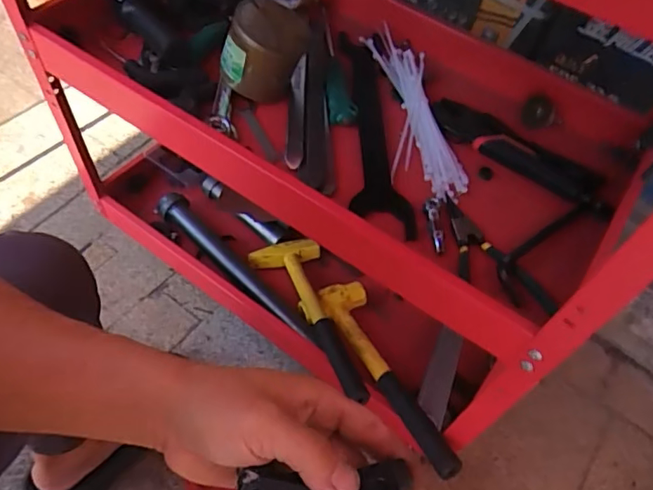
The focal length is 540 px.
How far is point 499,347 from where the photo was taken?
18.28 inches

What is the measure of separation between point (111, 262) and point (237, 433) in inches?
28.56

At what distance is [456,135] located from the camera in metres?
0.641

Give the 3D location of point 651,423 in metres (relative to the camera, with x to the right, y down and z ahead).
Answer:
(0.514, 0.283, 0.859)

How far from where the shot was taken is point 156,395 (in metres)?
0.285

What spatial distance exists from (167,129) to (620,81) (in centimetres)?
64.4

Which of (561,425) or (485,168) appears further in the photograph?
(561,425)

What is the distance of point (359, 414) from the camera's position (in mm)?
306

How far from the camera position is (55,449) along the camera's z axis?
589 mm

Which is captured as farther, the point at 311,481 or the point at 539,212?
the point at 539,212

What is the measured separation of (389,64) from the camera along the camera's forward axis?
0.706m

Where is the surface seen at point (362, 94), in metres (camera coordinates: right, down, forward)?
(0.043, -0.179, 0.645)

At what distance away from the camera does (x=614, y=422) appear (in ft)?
2.799

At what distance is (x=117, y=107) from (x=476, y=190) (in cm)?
39.9

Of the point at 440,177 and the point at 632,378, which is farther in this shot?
the point at 632,378

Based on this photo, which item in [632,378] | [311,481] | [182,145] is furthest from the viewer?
[632,378]

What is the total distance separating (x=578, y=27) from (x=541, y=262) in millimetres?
407

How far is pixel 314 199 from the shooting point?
0.493 m

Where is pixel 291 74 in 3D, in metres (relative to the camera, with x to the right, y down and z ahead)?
(-0.041, -0.199, 0.636)

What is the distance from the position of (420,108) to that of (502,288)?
0.263m

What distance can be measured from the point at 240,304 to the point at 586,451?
558 millimetres

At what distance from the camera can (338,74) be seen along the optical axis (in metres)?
0.670

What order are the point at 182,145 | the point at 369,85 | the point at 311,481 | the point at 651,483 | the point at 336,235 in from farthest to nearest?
the point at 651,483 → the point at 369,85 → the point at 182,145 → the point at 336,235 → the point at 311,481
